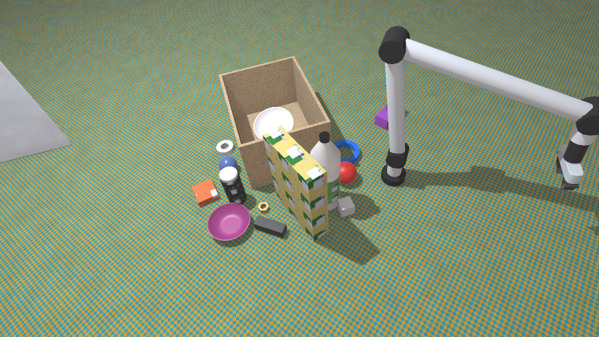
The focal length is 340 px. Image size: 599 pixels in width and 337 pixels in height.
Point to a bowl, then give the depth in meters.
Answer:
(273, 121), 1.268 meters

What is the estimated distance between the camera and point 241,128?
4.631 feet

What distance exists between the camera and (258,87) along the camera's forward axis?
1.378 meters

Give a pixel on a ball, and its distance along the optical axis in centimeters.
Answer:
(227, 162), 121.9 centimeters

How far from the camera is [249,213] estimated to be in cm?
111.3

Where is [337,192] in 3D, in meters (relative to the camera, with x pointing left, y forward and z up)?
(-0.119, 1.078, -0.075)

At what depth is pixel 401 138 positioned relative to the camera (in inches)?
40.13

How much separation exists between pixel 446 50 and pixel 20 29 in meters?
2.539

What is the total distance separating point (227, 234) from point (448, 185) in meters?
0.755

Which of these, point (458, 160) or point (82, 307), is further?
point (458, 160)

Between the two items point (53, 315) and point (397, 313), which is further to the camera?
point (53, 315)

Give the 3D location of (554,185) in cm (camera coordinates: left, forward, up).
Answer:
(-83.9, 112.3, -5.6)

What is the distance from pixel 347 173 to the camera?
114.1cm

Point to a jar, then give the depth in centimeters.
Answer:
(232, 185), 108.2 centimeters

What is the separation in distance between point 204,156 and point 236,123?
0.207 m

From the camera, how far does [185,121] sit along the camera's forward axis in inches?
58.01

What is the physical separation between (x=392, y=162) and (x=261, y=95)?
0.625m

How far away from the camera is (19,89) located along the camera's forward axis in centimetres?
121.0

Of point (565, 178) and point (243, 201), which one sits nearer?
point (565, 178)

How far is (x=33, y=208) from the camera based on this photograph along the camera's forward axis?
1.240 meters
